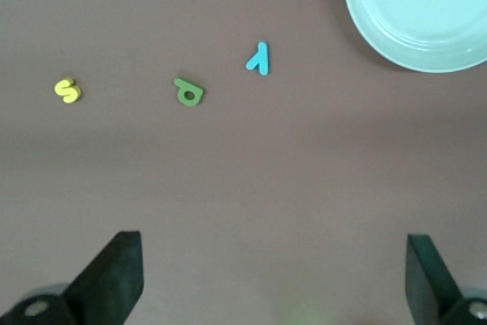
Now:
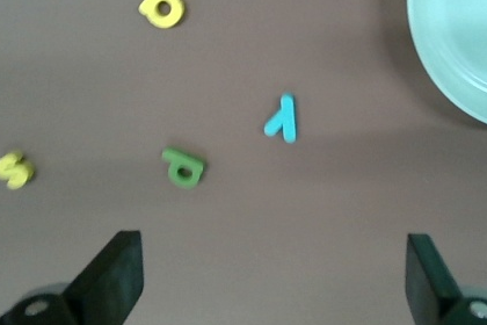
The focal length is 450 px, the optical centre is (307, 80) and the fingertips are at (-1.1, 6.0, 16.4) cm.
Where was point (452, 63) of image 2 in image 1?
[376, 23]
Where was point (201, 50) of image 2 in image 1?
[203, 8]
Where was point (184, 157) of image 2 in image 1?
[189, 84]
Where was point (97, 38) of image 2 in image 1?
out of view
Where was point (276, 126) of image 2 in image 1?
[254, 64]
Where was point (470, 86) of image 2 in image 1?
[388, 39]
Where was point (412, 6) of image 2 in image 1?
out of view
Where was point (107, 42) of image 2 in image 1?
[138, 0]
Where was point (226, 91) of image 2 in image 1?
[220, 37]
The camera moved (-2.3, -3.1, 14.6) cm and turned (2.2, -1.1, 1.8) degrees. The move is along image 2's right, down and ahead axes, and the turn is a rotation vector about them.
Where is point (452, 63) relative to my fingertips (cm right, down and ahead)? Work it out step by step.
In image 1: (376, 23)
Lens distortion: small
With the camera's turn undone = (376, 23) rotated by (-2.2, 1.1, -1.8) degrees = (383, 38)
Shift in x = 383 - 452 = -69 px
Pixels from centre = 383 - 307 = 76 px
Depth = (focal length * move right - pixels from centre * move ahead) / shift = (450 * (-2.3) - 76 * 14.6) / (-69) = (-1035 - 1109.6) / (-69) = -2144.6 / (-69) = 31.1 cm
Right of the camera = (x - centre x) * depth / focal length = (452 - 307) * 31.1 / 450 = 10.0 cm
Down from the camera = (y - centre y) * depth / focal length = (63 - 80) * 31.1 / 450 = -1.2 cm
Offset = (right, down, depth) - fingertips = (10.0, -1.2, 31.1) - (-1.1, 6.0, 16.4) = (11.1, -7.2, 14.7) cm
Would the fingertips close on that exact spot? no
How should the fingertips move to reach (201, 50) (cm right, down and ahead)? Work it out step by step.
In image 1: (203, 8)
Lens distortion: small
With the camera's turn undone = (203, 8) rotated by (-2.2, 1.1, -1.8) degrees = (211, 29)
Shift in y = 29 - 50 = -21 px
Pixels from centre = 29 - 80 = -51 px
Depth = (focal length * move down - pixels from centre * move ahead) / shift = (450 * (-3.1) - (-51) * 14.6) / (-21) = (-1395 - (-744.6)) / (-21) = -650.4 / (-21) = 31.0 cm
Right of the camera = (x - centre x) * depth / focal length = (201 - 307) * 31.0 / 450 = -7.3 cm
Down from the camera = (y - centre y) * depth / focal length = (50 - 80) * 31.0 / 450 = -2.1 cm
Offset = (right, down, depth) - fingertips = (-7.3, -2.1, 31.0) - (-1.1, 6.0, 16.4) = (-6.2, -8.1, 14.6) cm
Would the fingertips close on that exact spot? no
